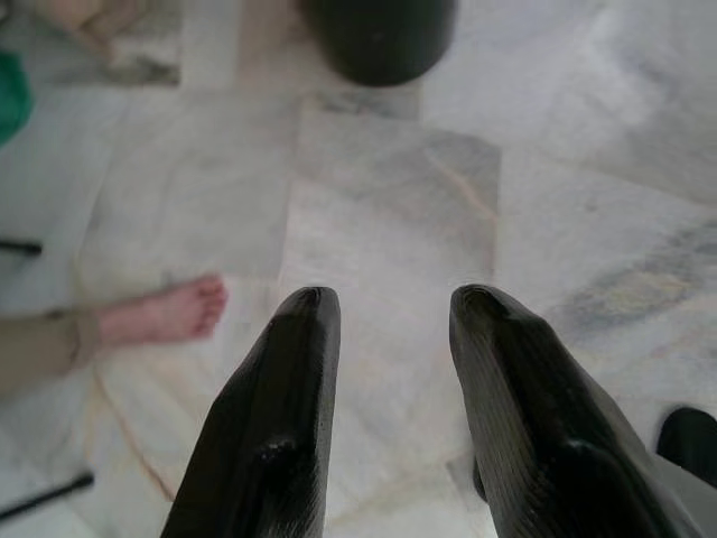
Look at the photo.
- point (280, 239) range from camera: 72.4 centimeters
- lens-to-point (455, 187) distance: 68.3 centimeters
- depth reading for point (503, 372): 6.7 centimeters
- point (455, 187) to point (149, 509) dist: 67.3 centimeters
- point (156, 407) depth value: 71.2 centimeters
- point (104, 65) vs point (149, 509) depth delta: 17.4 centimeters
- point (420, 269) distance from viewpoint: 66.8 centimeters
